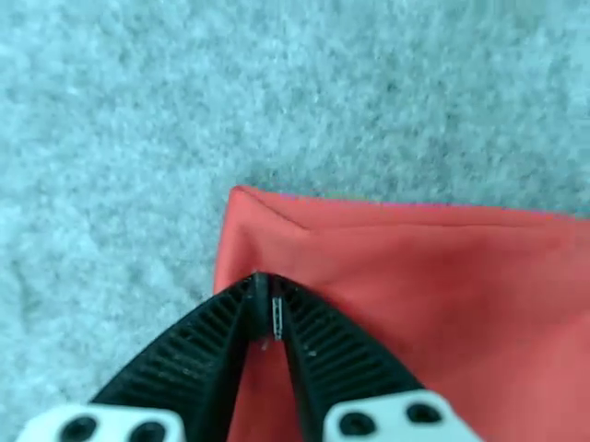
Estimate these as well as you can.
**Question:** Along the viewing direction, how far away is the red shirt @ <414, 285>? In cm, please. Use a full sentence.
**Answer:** From the lens, the red shirt @ <414, 285> is about 12.4 centimetres away.

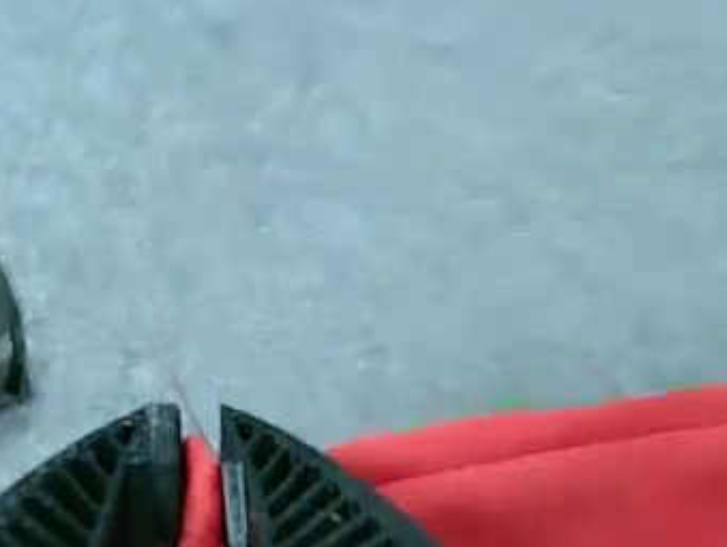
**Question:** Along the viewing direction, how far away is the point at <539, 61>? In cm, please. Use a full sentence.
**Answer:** From the lens, the point at <539, 61> is about 47.5 centimetres away.

